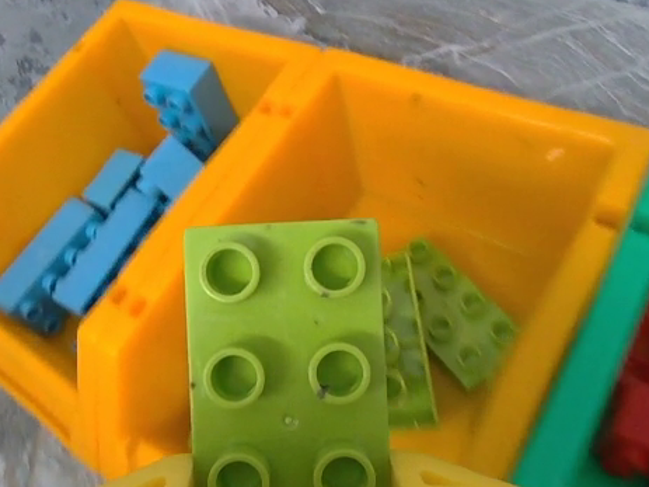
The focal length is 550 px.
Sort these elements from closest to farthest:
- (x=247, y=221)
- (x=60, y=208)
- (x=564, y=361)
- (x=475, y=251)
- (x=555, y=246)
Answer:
(x=564, y=361), (x=247, y=221), (x=555, y=246), (x=475, y=251), (x=60, y=208)

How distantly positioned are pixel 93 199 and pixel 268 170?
114 mm

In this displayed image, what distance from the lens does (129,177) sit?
265 mm

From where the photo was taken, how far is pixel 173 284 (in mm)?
175

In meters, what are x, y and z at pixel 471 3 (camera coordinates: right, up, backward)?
(0.085, 0.140, -0.332)

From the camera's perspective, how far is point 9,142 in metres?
0.235

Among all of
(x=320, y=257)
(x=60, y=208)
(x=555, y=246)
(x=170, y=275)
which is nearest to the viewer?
(x=320, y=257)

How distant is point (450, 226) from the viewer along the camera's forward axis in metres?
0.249

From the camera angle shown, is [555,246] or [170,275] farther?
[555,246]

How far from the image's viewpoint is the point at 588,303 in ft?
0.483

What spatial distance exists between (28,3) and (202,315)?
1.447 ft

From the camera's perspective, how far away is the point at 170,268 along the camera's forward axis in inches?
6.94

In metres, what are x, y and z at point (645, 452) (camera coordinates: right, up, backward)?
(0.096, -0.063, -0.166)

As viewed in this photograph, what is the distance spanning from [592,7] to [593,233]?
211mm

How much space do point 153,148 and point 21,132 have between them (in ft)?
0.255

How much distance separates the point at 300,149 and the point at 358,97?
3.1 cm

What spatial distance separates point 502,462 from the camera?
0.425 ft

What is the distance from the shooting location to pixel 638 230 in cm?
15.3

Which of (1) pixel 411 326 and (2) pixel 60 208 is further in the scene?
(2) pixel 60 208

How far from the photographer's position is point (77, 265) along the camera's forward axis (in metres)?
0.244

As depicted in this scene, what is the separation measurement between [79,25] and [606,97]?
0.406m

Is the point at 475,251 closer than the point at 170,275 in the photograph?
No

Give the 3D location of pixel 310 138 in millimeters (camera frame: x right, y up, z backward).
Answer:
(-6, 40, -212)
